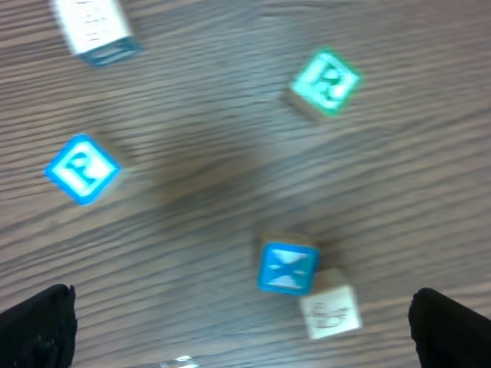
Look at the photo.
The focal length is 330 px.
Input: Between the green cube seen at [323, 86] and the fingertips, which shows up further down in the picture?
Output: the fingertips
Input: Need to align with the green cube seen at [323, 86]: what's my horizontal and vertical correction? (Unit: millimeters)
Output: 39 mm right; 44 mm up
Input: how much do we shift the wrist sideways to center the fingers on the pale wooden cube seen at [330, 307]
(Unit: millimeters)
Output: 47 mm right
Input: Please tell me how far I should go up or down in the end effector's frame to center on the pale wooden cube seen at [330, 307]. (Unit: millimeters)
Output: 79 mm down
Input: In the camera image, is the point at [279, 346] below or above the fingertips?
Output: below
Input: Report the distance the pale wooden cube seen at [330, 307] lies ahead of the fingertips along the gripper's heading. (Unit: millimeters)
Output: 78 mm
